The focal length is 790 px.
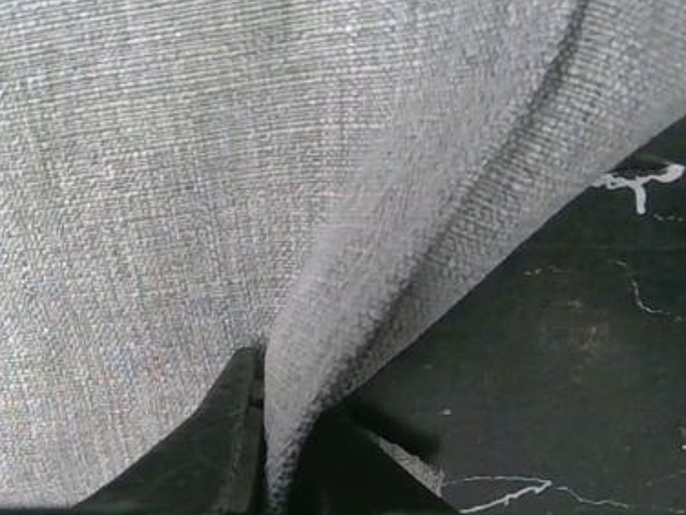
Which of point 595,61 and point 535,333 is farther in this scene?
point 535,333

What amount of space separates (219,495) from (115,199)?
71 mm

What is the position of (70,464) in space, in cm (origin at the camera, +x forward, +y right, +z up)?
(15.9, -5.7, -4.3)

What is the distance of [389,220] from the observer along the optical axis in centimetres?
12.9

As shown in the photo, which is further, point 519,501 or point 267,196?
point 519,501

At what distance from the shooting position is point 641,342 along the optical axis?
0.481ft

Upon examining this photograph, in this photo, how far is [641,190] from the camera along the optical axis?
0.136 m

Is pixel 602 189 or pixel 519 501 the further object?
pixel 519 501

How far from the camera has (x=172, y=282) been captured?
14.3 cm

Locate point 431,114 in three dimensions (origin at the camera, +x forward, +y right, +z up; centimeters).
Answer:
(12.9, 1.4, 2.3)

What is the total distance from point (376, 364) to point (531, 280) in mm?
31

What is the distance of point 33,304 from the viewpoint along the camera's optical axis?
5.66 inches

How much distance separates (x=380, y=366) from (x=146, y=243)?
0.047m

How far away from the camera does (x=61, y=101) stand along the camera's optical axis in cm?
12.9

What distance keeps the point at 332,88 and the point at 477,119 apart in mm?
24

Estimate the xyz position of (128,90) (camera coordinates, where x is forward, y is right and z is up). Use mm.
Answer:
(129, -35, 28)

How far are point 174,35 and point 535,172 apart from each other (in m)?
0.062

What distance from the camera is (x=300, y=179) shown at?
13.6 centimetres

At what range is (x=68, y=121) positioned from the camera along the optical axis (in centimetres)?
13.0

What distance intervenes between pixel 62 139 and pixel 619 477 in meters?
0.123

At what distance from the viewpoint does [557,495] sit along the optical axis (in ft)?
0.527
